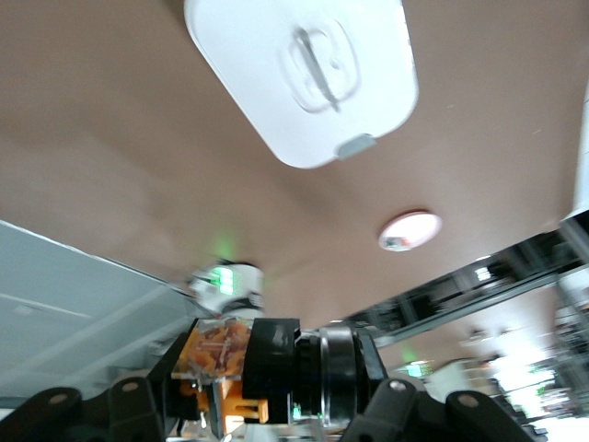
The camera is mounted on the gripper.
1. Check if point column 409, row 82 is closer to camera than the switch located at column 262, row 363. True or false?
False.
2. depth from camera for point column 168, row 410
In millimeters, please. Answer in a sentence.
It's 122 millimetres away.
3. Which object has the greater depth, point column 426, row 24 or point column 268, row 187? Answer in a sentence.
That's point column 268, row 187.
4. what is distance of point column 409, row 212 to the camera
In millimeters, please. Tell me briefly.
Around 1042 millimetres.
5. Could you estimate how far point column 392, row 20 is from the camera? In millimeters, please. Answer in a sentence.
It's roughly 435 millimetres from the lens.
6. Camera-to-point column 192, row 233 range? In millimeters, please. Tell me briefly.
Close to 919 millimetres.
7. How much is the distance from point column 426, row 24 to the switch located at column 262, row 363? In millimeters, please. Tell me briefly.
Best guess: 666 millimetres.
